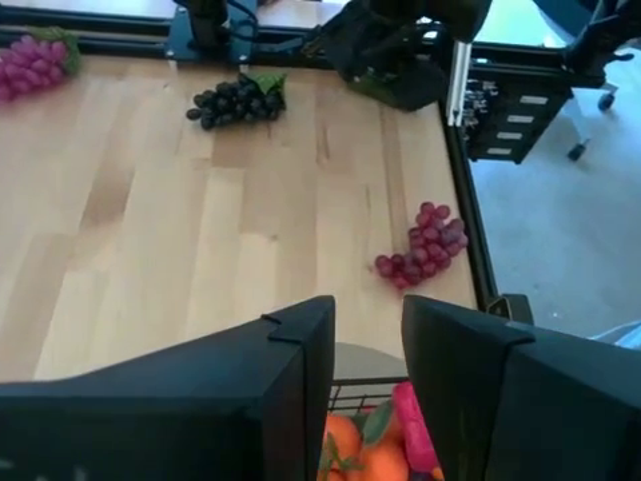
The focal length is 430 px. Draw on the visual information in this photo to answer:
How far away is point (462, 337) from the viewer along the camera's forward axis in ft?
0.253

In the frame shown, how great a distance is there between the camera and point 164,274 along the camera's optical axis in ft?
1.650

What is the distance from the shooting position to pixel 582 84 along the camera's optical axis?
2.526 ft

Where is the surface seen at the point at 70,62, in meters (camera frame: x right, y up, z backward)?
(-0.366, 0.260, -0.637)

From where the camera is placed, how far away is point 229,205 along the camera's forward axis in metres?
0.560

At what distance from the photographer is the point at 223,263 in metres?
0.517

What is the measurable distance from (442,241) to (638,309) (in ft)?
5.304

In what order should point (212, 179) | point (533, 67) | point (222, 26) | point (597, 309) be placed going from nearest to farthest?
point (212, 179) → point (222, 26) → point (533, 67) → point (597, 309)

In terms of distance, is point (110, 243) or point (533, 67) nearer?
point (110, 243)

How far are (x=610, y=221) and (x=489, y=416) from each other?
2213 millimetres

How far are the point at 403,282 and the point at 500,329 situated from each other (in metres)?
0.439

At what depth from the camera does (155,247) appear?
0.519 metres

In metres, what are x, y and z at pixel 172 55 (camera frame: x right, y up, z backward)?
(-0.223, 0.280, -0.659)

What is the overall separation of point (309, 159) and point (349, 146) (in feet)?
0.215

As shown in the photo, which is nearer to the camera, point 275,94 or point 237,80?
point 275,94

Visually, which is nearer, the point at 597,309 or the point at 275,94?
the point at 275,94

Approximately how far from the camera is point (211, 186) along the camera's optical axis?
0.572 meters

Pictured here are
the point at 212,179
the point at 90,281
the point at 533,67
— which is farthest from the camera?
the point at 533,67

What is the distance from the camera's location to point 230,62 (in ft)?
2.209

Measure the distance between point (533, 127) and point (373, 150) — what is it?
0.399 m

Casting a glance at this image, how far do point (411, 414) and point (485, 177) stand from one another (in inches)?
71.33

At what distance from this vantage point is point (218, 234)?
1.760 feet

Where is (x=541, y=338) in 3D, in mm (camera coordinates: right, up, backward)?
(35, -15, -67)
